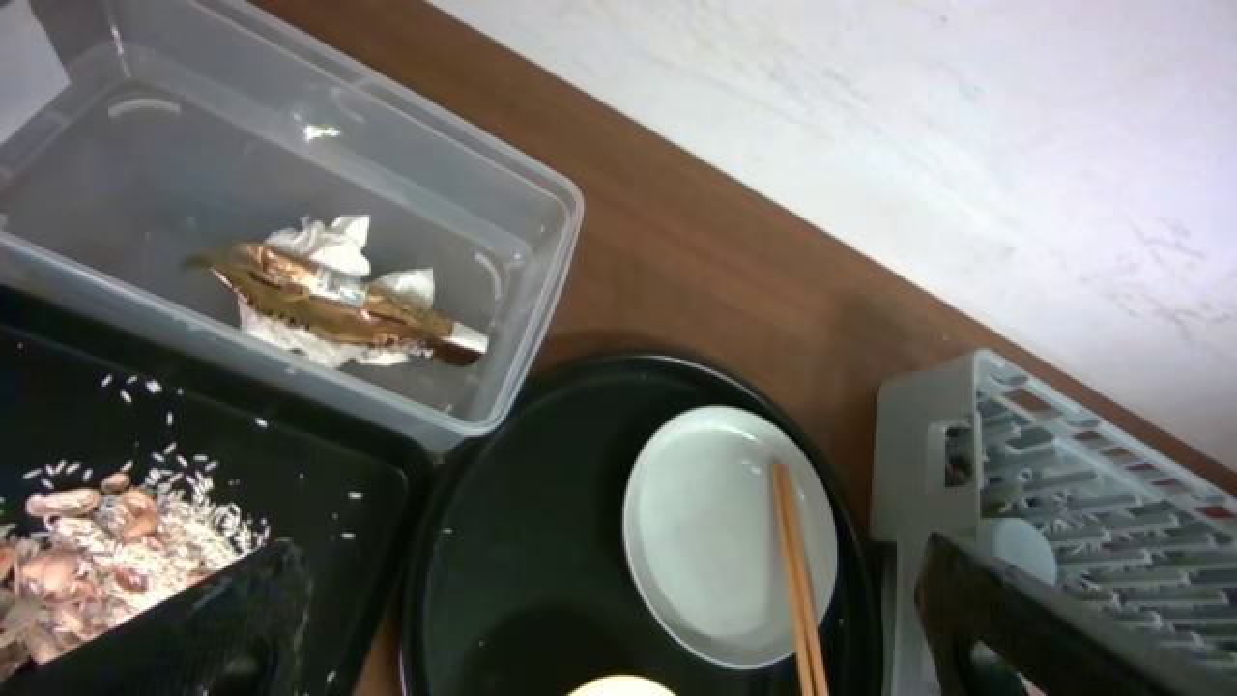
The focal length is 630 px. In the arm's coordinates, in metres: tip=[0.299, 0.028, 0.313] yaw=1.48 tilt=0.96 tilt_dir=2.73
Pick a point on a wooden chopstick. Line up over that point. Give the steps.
Wooden chopstick: pixel (808, 658)
Spot straight below the gripper: (385, 621)
Offset right in the picture ≈ 0.290 m
Offset up in the picture ≈ -0.019 m
Picture right, in the arm's axes = (cos(yaw), sin(yaw)) = (cos(1.48), sin(1.48)) = (0.091, 0.996)
Picture up, in the arm's axes = (-sin(yaw), cos(yaw)) = (-0.996, 0.091)
Move = offset right × picture right + offset up × picture up = 0.290 × (0.091, 0.996) + (-0.019) × (-0.996, 0.091) = (0.045, 0.287) m
New position = tip + move = (0.299, 0.028) + (0.045, 0.287) = (0.344, 0.315) m
Length of the move = √(0.045² + 0.287²) = 0.291 m
Already lined up (within 0.02 m)? 0.291 ≥ 0.02, so no
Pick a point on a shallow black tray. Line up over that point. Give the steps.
Shallow black tray: pixel (530, 621)
Spot straight below the gripper: (385, 621)
Offset right in the picture ≈ 0.090 m
Offset up in the picture ≈ 0.002 m
Picture right, in the arm's axes = (cos(yaw), sin(yaw)) = (cos(1.48), sin(1.48)) = (0.091, 0.996)
Picture up, in the arm's axes = (-sin(yaw), cos(yaw)) = (-0.996, 0.091)
Move = offset right × picture right + offset up × picture up = 0.090 × (0.091, 0.996) + 0.002 × (-0.996, 0.091) = (0.006, 0.090) m
New position = tip + move = (0.299, 0.028) + (0.006, 0.090) = (0.305, 0.118) m
Length of the move = √(0.006² + 0.090²) = 0.090 m
Already lined up (within 0.02 m)? 0.090 ≥ 0.02, so no
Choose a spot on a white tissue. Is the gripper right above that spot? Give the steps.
White tissue: pixel (329, 244)
Spot straight below the gripper: (385, 621)
Offset right in the picture ≈ -0.071 m
Offset up in the picture ≈ 0.209 m
Picture right, in the arm's axes = (cos(yaw), sin(yaw)) = (cos(1.48), sin(1.48)) = (0.091, 0.996)
Picture up, in the arm's axes = (-sin(yaw), cos(yaw)) = (-0.996, 0.091)
Move = offset right × picture right + offset up × picture up = -0.071 × (0.091, 0.996) + 0.209 × (-0.996, 0.091) = (-0.215, -0.052) m
New position = tip + move = (0.299, 0.028) + (-0.215, -0.052) = (0.084, -0.024) m
Length of the move = √((-0.215)² + (-0.052)²) = 0.221 m
Lined up (within 0.02 m)? 0.221 ≥ 0.02, so no
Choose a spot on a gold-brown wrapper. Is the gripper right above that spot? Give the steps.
Gold-brown wrapper: pixel (294, 290)
Spot straight below the gripper: (385, 621)
Offset right in the picture ≈ -0.083 m
Offset up in the picture ≈ 0.174 m
Picture right, in the arm's axes = (cos(yaw), sin(yaw)) = (cos(1.48), sin(1.48)) = (0.091, 0.996)
Picture up, in the arm's axes = (-sin(yaw), cos(yaw)) = (-0.996, 0.091)
Move = offset right × picture right + offset up × picture up = -0.083 × (0.091, 0.996) + 0.174 × (-0.996, 0.091) = (-0.181, -0.067) m
New position = tip + move = (0.299, 0.028) + (-0.181, -0.067) = (0.118, -0.039) m
Length of the move = √((-0.181)² + (-0.067)²) = 0.193 m
Lined up (within 0.02 m)? 0.193 ≥ 0.02, so no
